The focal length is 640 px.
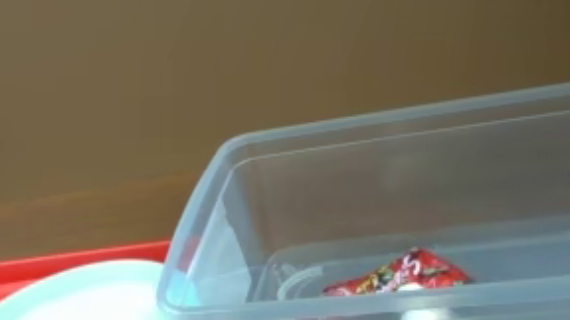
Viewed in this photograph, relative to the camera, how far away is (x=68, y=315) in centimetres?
43.9

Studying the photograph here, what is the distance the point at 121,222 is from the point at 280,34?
22.1cm

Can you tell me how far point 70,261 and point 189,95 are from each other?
0.653 ft

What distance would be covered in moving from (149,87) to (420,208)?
306 millimetres

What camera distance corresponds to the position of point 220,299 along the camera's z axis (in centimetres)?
34.3

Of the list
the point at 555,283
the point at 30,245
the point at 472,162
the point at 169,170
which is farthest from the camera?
the point at 169,170

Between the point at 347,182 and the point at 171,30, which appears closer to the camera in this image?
the point at 347,182

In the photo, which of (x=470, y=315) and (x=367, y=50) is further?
(x=367, y=50)

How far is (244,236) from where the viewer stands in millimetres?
397

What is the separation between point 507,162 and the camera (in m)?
0.40

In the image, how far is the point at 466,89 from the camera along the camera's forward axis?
0.59 metres

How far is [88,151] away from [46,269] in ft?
0.57

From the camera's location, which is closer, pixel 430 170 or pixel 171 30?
pixel 430 170

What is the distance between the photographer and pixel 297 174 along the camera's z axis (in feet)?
1.35

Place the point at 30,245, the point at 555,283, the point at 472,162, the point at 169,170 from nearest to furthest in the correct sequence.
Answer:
the point at 555,283 < the point at 472,162 < the point at 30,245 < the point at 169,170

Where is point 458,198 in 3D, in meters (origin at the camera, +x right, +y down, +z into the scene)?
(0.109, 0.025, 0.413)

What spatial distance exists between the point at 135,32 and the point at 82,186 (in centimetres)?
18.0

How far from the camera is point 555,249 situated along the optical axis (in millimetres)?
404

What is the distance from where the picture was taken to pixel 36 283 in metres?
0.46

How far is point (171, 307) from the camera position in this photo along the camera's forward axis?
0.27m

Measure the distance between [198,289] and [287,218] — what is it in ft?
0.44

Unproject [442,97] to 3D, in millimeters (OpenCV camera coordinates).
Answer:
(142, -56, 595)

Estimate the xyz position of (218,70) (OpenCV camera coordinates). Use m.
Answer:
(-0.063, -0.084, 0.599)
